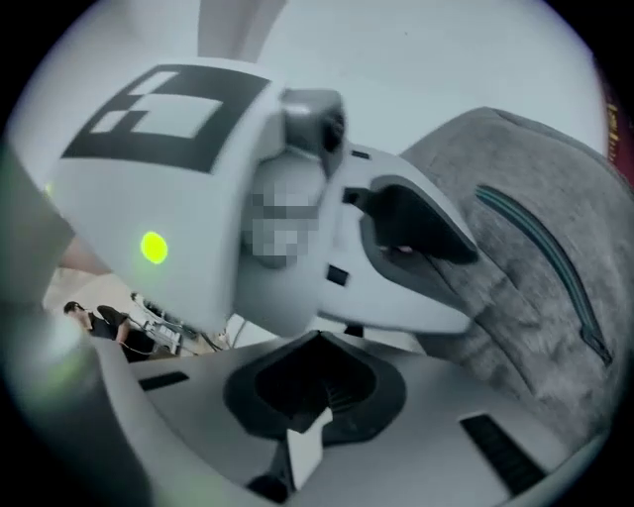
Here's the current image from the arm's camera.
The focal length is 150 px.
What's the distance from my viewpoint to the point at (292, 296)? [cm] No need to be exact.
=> about 6cm
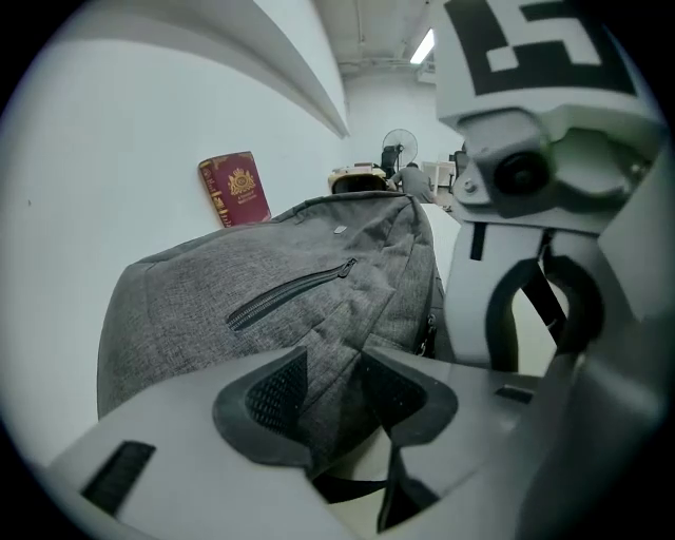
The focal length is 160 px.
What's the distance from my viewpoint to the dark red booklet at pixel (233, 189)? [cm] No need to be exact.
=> about 36cm
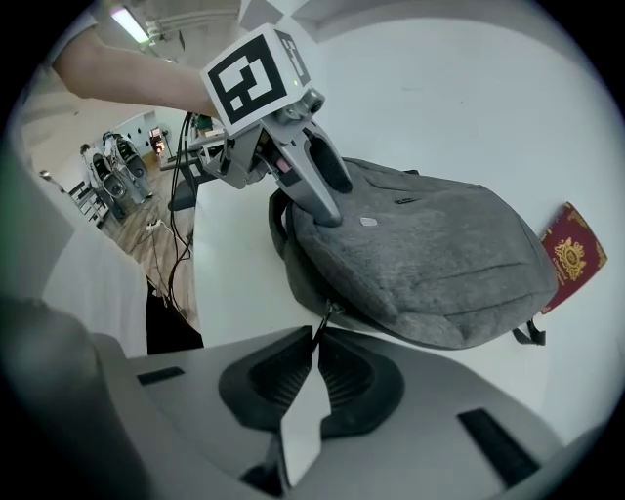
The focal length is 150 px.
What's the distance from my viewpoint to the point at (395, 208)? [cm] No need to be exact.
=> about 21cm
